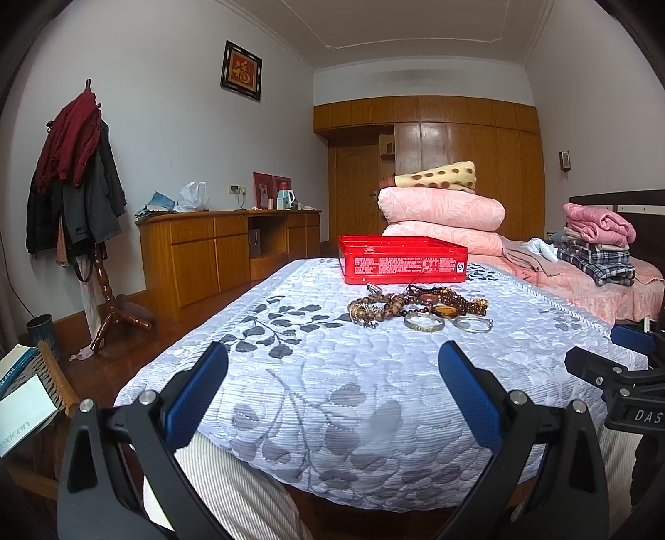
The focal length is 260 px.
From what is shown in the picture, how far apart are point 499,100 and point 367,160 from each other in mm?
2515

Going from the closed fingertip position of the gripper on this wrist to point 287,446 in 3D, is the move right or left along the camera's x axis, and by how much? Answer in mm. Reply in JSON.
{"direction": "left", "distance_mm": 33}

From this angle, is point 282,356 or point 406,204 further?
point 406,204

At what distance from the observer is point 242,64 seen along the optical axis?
6.743ft

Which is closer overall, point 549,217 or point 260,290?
point 260,290

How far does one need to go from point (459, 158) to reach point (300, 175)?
2.343 metres

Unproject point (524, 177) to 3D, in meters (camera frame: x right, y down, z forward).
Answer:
(2.718, -1.363, 2.723)

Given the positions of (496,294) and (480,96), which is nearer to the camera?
(496,294)

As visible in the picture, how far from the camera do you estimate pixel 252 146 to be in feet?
8.415

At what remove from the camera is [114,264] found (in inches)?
50.89

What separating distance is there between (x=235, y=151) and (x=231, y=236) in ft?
3.680

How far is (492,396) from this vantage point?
6.6 centimetres

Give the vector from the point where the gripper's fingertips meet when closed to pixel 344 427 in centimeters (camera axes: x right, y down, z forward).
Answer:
(0.7, 6.7, 1.7)

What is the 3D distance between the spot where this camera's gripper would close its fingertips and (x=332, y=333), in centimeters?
13.5

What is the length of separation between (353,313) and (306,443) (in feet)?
0.587

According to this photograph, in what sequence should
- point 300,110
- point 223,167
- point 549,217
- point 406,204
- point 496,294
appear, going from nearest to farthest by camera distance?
point 496,294
point 406,204
point 223,167
point 549,217
point 300,110

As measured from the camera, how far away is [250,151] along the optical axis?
254.4cm

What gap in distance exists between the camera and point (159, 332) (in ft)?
4.042

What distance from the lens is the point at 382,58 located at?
3052 millimetres

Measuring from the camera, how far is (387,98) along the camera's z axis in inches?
127.39

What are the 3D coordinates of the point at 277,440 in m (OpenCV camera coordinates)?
(-0.040, 0.117, 0.148)

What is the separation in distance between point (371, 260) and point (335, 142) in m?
4.474

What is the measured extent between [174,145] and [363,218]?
3.232m

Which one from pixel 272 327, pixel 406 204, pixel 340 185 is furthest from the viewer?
pixel 340 185

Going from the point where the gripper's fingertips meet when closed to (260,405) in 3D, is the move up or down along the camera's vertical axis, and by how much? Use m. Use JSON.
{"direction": "down", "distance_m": 0.060}

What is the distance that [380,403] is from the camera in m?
0.158

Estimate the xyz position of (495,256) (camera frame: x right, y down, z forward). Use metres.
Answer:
(0.787, -0.084, 1.077)
